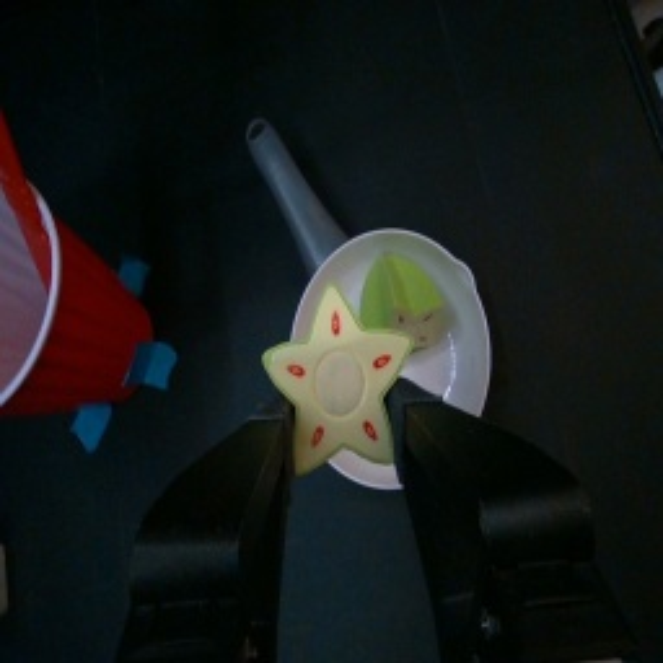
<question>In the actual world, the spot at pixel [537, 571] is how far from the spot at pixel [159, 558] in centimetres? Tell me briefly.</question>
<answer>It's about 6.6 cm.</answer>
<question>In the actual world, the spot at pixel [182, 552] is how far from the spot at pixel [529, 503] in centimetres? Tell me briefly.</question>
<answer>Approximately 6.2 cm.</answer>
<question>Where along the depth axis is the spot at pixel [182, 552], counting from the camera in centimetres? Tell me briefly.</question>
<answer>7.0 cm from the camera.</answer>
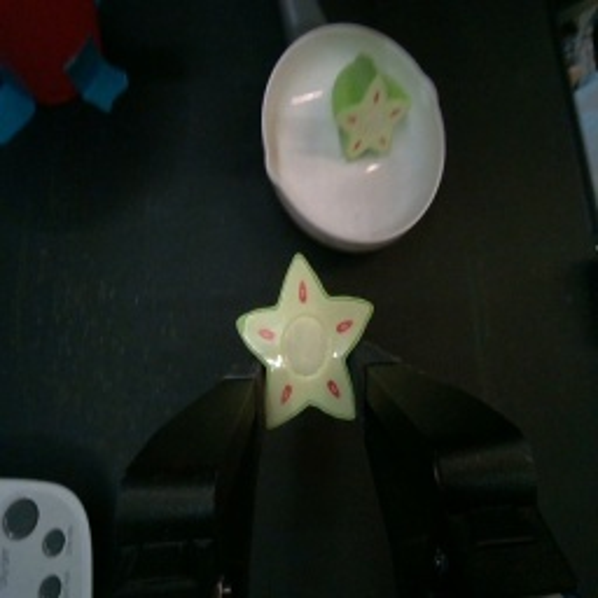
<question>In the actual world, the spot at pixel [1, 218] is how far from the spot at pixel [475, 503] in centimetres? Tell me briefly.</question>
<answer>It's about 26.6 cm.</answer>
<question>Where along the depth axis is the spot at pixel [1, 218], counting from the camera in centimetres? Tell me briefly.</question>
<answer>21.6 cm from the camera.</answer>
